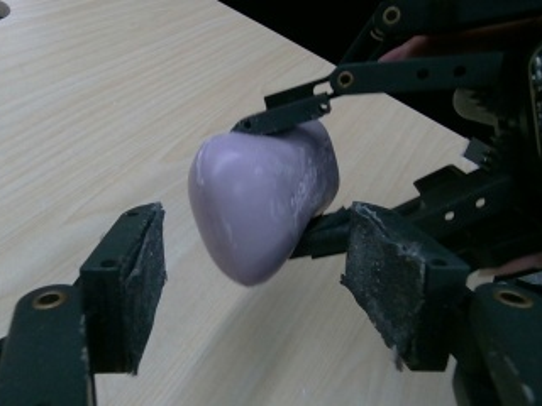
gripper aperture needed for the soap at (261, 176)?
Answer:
Approximately 0.047 meters
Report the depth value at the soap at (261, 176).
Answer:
Approximately 0.116 meters
